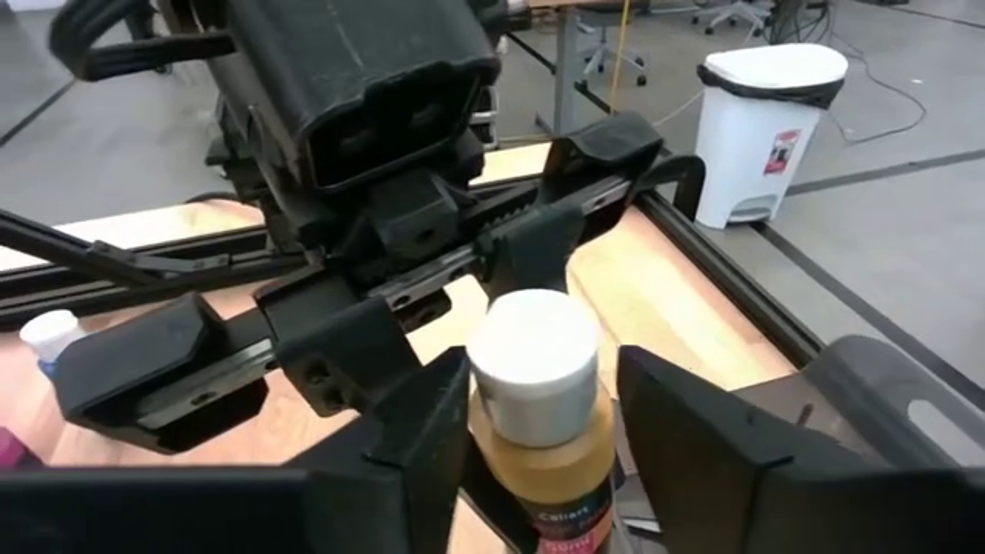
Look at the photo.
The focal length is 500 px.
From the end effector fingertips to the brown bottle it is 19 millimeters.
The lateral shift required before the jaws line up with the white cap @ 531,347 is 4 millimeters left.
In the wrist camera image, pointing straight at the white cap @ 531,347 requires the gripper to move up.
